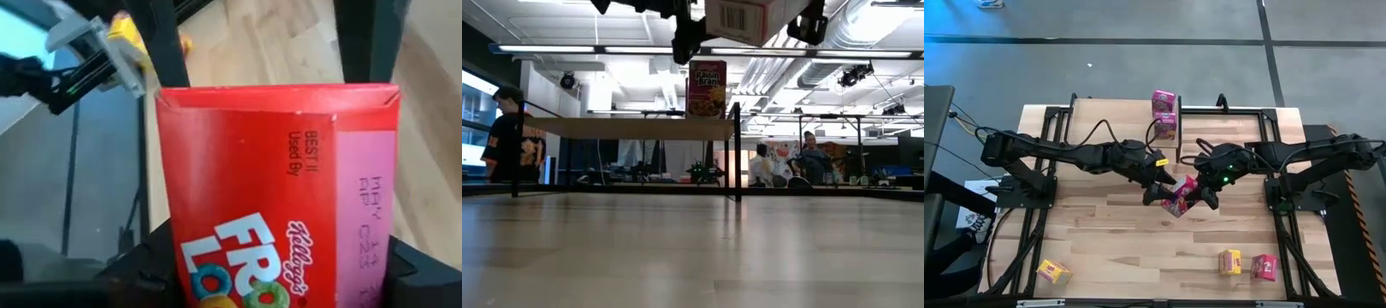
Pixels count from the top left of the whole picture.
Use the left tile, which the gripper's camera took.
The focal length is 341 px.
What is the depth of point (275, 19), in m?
0.494
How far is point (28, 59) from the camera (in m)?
0.717
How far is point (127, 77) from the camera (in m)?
0.613
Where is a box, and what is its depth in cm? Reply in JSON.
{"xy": [278, 209], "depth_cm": 6.1}
